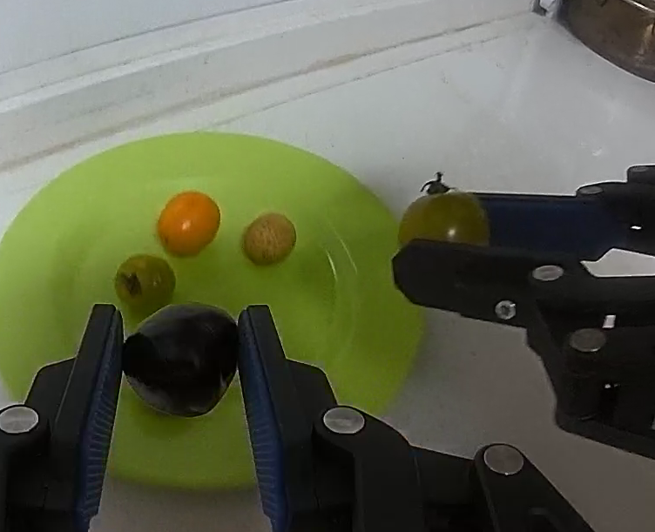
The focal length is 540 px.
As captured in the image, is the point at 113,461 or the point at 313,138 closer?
the point at 113,461

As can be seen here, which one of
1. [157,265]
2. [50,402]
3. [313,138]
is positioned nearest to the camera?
[50,402]

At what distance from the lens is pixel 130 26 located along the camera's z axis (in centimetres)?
30.4

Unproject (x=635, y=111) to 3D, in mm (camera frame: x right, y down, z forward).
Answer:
(338, -141, 485)

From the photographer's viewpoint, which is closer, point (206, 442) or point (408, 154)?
point (206, 442)

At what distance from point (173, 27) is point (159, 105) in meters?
0.06

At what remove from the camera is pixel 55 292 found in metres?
0.23

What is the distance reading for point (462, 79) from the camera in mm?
456

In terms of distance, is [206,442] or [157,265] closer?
[206,442]

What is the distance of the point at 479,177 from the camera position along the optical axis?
365 millimetres

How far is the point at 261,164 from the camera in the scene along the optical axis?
31.3cm

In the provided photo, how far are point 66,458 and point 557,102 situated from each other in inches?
19.79

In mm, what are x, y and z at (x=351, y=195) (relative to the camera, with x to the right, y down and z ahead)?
(14, -39, 304)

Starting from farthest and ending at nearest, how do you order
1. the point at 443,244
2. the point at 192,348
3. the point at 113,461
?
the point at 113,461
the point at 443,244
the point at 192,348

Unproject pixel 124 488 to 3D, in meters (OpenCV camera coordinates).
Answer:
(-0.076, 0.094, 0.195)

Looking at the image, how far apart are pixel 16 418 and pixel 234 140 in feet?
0.88

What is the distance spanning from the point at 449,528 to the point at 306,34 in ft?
1.28

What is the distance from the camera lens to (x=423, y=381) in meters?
0.25

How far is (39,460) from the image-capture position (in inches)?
2.75

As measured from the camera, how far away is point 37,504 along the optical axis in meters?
0.06

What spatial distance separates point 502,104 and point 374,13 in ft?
0.45

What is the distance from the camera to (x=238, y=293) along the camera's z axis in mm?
263
